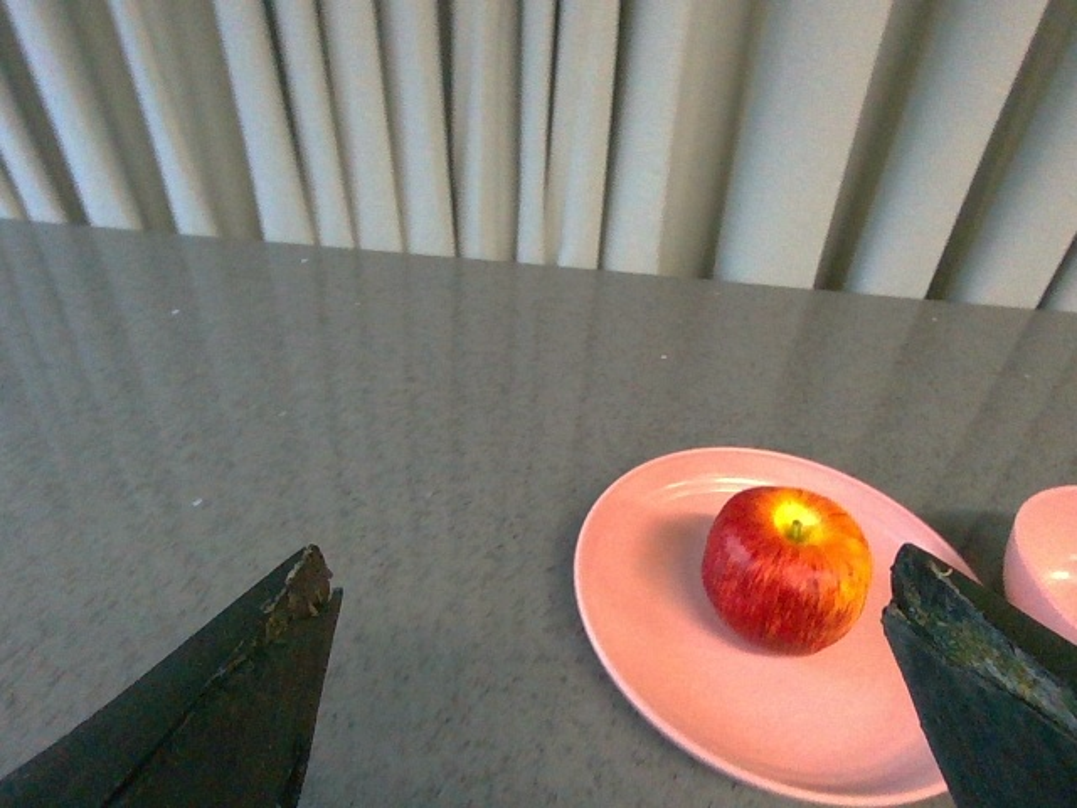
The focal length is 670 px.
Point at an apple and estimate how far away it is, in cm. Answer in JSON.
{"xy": [786, 556], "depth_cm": 27.4}
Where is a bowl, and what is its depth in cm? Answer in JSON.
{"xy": [1037, 584], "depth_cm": 28.3}
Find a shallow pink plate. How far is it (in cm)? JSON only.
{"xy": [820, 728], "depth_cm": 27.9}
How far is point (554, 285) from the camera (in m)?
0.628
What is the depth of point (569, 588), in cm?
33.9
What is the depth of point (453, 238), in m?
0.659
